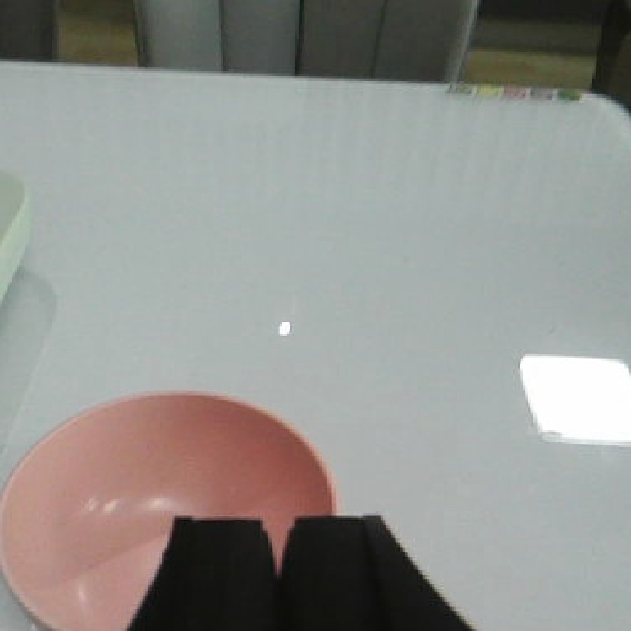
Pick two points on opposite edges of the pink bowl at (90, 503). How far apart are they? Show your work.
Real size: about 13.7 cm
Edge pixels: (5, 578), (291, 430)
Size in the image = sqrt((291 - 5)^2 + (578 - 430)^2) = 322 px
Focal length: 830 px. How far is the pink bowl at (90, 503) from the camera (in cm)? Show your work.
Depth = focal length * real size / size in the image = 830 * 13.7 / 322 = 35.3 cm
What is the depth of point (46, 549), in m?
0.345
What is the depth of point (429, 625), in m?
0.085
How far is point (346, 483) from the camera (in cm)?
42.7
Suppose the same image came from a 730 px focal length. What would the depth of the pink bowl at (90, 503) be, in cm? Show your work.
Depth = focal length * real size / size in the image = 730 * 13.7 / 322 = 31.1 cm
